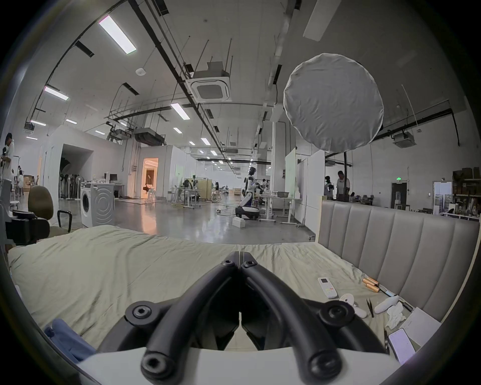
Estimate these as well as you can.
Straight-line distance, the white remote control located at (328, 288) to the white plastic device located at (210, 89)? 3843 mm.
